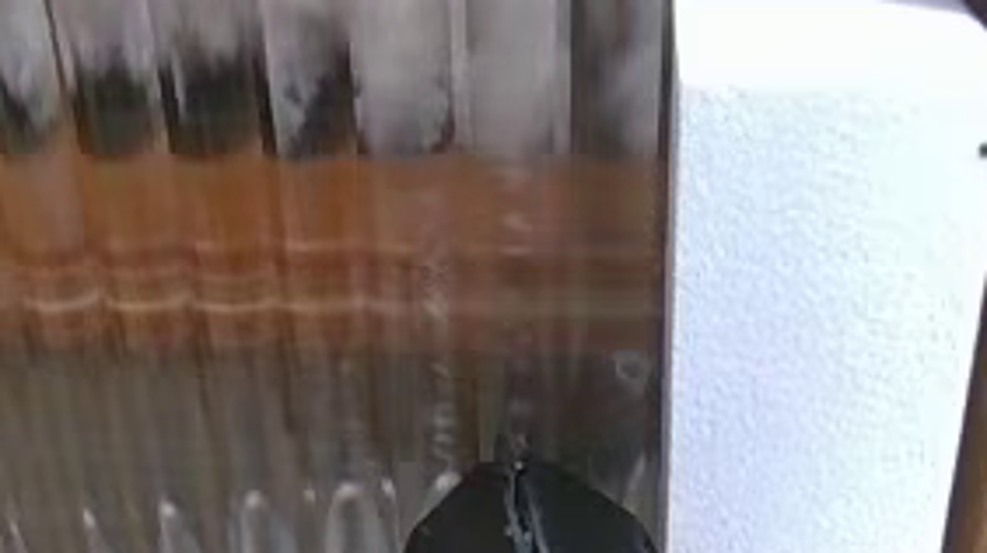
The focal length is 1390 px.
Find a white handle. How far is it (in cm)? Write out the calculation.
Pixel: (824, 365)
Edge pixels: (666, 385), (967, 393)
Size in pixels = √((967 - 666)² + (393 - 385)²) = 301 px
True size ≈ 1.8 cm
Distance from the camera = focal length · true size / size in pixels = 1390 · 1.8 / 301 = 8.3 cm
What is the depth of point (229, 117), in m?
0.092
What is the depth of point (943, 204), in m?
0.080
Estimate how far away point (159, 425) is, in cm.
10.5
